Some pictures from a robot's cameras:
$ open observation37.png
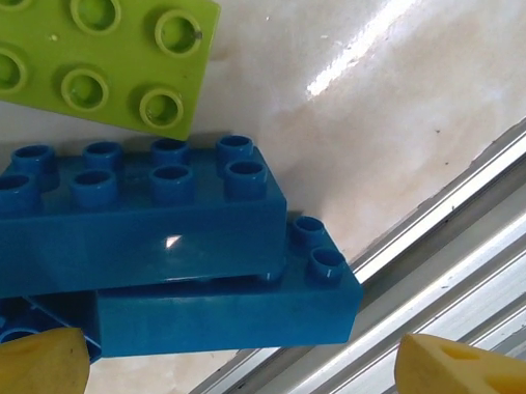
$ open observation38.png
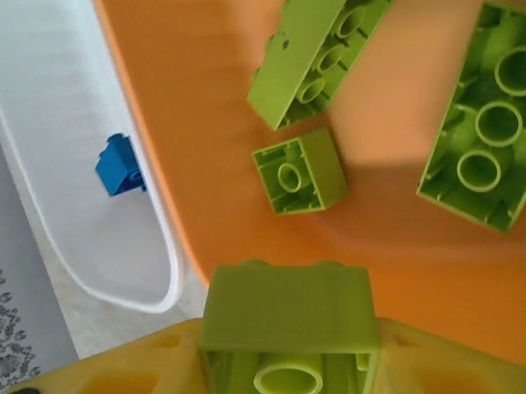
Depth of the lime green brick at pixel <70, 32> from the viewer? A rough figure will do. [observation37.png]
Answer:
8 cm
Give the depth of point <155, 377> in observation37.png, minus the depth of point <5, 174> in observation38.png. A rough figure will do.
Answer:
-46 cm
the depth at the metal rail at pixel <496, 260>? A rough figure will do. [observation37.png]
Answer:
16 cm
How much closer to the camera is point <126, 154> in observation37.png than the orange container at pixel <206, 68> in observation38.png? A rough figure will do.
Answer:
9 cm
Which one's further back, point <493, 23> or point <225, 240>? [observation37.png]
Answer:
point <493, 23>
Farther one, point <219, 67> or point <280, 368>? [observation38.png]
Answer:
point <219, 67>
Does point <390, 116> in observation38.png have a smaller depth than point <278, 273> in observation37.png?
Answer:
no
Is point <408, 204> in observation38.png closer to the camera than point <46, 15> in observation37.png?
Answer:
no
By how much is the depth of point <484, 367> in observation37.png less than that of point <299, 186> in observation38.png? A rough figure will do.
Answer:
11 cm
